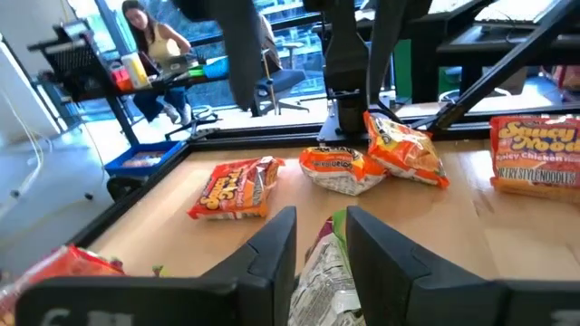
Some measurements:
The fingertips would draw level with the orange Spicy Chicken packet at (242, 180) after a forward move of 31.4 centimetres.
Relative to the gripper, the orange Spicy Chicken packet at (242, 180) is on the left.
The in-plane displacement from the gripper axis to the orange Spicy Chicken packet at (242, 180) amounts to 8.7 centimetres left and 11.8 centimetres down.
